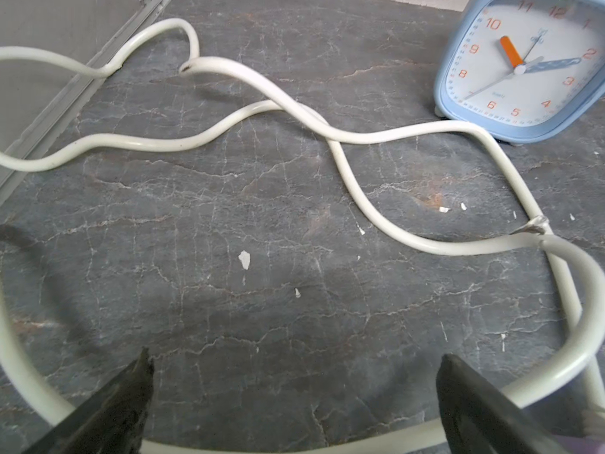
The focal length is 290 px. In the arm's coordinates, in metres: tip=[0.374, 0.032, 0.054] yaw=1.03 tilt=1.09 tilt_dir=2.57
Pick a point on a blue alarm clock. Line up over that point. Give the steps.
Blue alarm clock: pixel (540, 56)
Where the gripper would land: (289, 392)
Gap right in the image ≈ 0.149 m
Gap up in the image ≈ 0.158 m
Image right, in the arm's axes = (cos(yaw), sin(yaw)) = (cos(1.03), sin(1.03)) = (0.515, 0.857)
Image up, in the arm's axes = (-sin(yaw), cos(yaw)) = (-0.857, 0.515)
Move = gap right × image right + gap up × image up = 0.149 × (0.515, 0.857) + 0.158 × (-0.857, 0.515) = (-0.059, 0.209) m
Goal = tip + move = (0.374, 0.032) + (-0.059, 0.209) = (0.315, 0.241) m
Length of the move = √((-0.059)² + 0.209²) = 0.217 m
Already lined up (within 0.02 m)? 0.217 ≥ 0.02, so no
